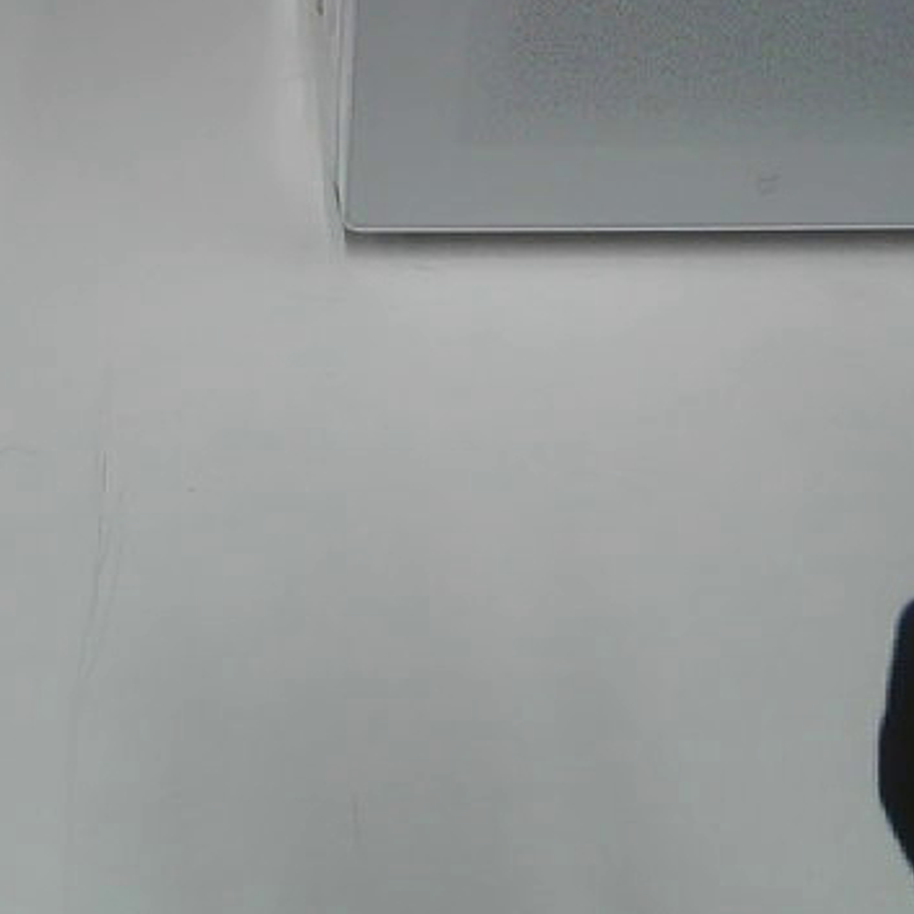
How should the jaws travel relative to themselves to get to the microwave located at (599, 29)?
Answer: That's 8.1 centimetres right, 3.2 centimetres up and 36.4 centimetres forward.
